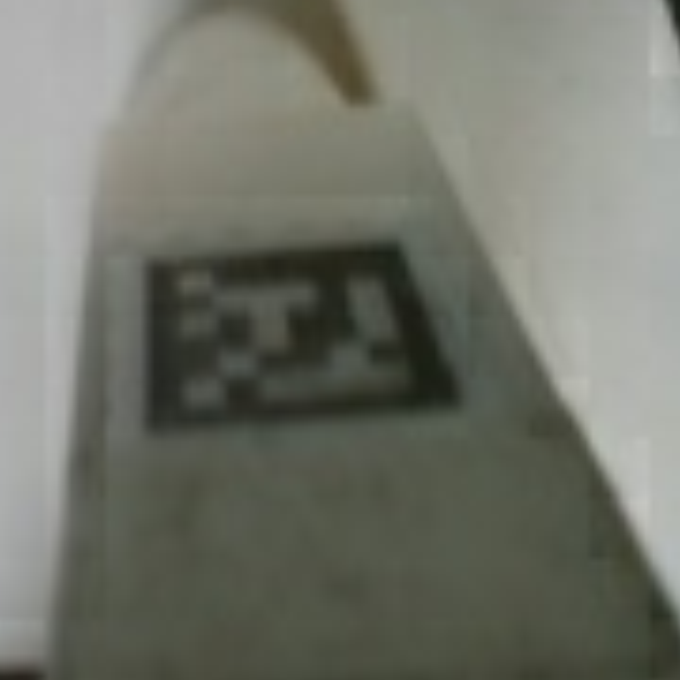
- How far into the scene is the spot at [102, 11], counting from the camera?
- 14.1 centimetres, roughly.
- In the actual world, the spot at [381, 3] is how far from the spot at [540, 313]?
- The distance is about 2.5 centimetres.
- the depth at the spot at [555, 26]?
- The camera is 12.2 centimetres from the spot at [555, 26].
- Give me the direct distance from the spot at [102, 11] to the spot at [555, 26].
- 5.4 centimetres or so.
- Depth to the spot at [570, 56], please.
- Looks like 12.3 centimetres.
- If I drew a straight line from the spot at [510, 170] to the spot at [570, 56], how long would it be?
- Roughly 0.9 centimetres in a straight line.
- Of the spot at [34, 615] and the spot at [381, 3], which sits deeper in the scene?
- the spot at [34, 615]
